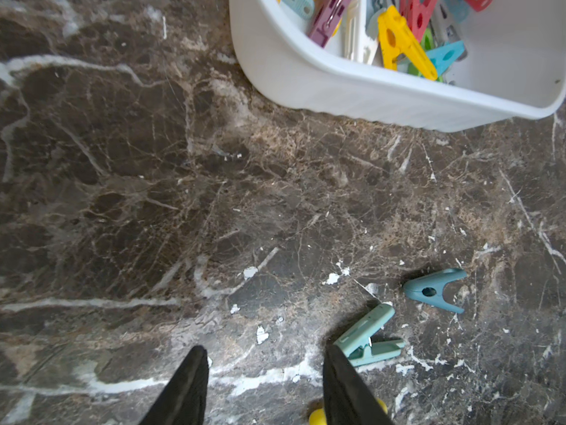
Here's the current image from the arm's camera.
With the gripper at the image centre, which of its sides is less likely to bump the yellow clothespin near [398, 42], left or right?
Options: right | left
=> left
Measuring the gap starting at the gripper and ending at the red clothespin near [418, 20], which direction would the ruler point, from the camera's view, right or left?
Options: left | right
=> right
